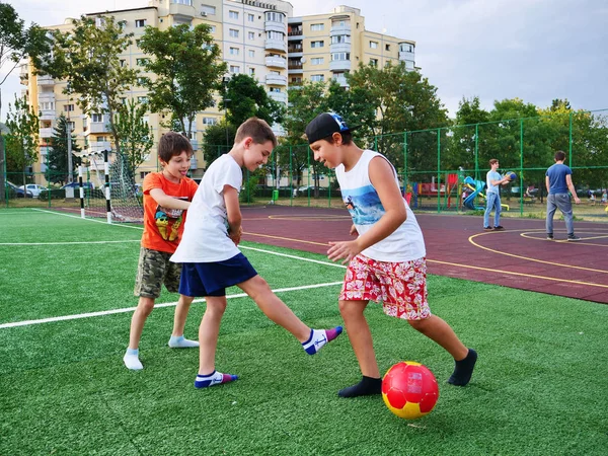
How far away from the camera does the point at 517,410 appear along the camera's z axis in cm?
298

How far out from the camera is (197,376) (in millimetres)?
3441

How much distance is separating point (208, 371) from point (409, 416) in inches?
49.8

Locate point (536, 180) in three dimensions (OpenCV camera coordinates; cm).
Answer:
(1081, -219, 2561)

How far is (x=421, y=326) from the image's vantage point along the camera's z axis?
10.4 feet

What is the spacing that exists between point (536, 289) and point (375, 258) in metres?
3.92

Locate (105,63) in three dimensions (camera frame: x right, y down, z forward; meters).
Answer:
(-12.72, -10.58, 35.38)

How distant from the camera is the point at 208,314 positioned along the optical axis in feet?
11.5

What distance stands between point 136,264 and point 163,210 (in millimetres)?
4617

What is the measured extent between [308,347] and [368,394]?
478mm

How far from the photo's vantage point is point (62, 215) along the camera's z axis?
22.4 meters

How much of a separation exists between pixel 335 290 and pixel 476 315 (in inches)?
69.9

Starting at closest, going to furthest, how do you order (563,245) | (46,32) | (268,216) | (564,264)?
1. (564,264)
2. (563,245)
3. (268,216)
4. (46,32)

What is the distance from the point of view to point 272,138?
344 cm

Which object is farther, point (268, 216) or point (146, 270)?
point (268, 216)

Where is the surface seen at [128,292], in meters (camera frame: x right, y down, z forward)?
(-1.99, 0.73, 6.23)

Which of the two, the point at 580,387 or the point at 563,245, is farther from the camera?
the point at 563,245

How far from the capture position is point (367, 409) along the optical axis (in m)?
3.02

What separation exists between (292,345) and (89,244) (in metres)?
7.88

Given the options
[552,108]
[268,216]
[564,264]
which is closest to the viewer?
[564,264]

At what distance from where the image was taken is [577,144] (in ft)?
70.2

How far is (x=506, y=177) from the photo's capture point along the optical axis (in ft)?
48.4

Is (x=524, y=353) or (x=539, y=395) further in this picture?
(x=524, y=353)
